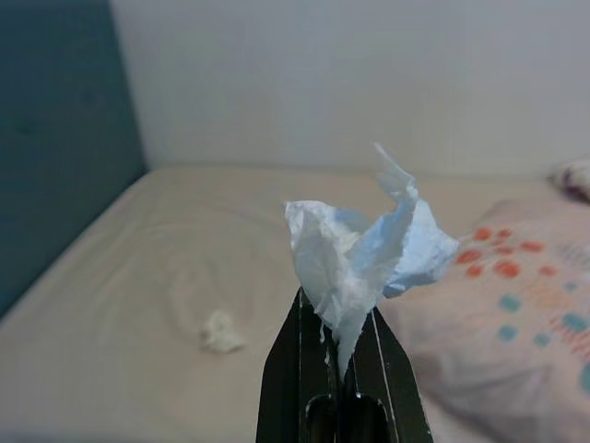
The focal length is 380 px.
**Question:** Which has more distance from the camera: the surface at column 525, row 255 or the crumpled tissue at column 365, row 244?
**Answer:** The surface at column 525, row 255

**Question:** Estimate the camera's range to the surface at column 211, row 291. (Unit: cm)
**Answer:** 69.4 cm

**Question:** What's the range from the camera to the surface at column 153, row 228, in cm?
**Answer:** 86.0 cm

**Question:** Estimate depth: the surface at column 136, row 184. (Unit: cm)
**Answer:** 102.5 cm

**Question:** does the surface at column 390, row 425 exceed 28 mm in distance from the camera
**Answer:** Yep

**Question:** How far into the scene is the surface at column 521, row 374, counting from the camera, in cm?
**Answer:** 42.5 cm

